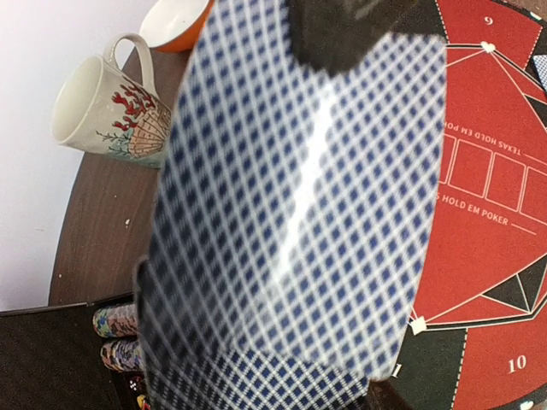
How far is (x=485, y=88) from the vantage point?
0.701ft

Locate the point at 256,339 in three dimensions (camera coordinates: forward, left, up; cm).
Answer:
(5.5, 0.5, -2.6)

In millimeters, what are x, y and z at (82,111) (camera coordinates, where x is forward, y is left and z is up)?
(239, 209, 107)

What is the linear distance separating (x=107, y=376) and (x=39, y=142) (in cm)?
35.8

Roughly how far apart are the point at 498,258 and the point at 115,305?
0.401 meters

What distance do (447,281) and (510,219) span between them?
0.266 feet

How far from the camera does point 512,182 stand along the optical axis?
199 millimetres

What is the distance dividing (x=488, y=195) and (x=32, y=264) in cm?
65.1

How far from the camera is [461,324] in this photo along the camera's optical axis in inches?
7.91

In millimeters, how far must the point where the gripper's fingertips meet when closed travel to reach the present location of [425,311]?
173

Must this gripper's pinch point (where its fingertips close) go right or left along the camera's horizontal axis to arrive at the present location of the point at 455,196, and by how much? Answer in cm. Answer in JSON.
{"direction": "right", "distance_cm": 14.8}

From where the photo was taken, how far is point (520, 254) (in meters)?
0.190

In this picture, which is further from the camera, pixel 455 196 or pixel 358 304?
pixel 455 196

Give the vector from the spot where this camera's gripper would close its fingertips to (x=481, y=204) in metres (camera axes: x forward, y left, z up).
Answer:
(0.114, -0.172, 0.060)

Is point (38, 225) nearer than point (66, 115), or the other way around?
point (66, 115)

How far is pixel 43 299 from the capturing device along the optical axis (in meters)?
0.398

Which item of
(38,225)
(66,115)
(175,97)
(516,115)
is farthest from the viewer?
(38,225)

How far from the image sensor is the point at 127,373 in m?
0.289

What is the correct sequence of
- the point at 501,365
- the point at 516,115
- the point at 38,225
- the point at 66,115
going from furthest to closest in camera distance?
the point at 38,225, the point at 66,115, the point at 516,115, the point at 501,365

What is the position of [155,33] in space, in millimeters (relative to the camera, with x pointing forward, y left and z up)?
(321, 176, 250)

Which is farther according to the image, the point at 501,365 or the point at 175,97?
the point at 175,97

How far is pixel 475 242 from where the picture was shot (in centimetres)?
20.6

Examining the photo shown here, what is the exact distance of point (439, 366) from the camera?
20.1cm

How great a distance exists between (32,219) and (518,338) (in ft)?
2.161

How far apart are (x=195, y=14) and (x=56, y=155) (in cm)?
30.9

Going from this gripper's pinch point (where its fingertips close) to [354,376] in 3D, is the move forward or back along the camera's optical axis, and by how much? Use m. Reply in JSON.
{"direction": "back", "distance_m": 0.040}

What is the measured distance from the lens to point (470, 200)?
0.695 ft
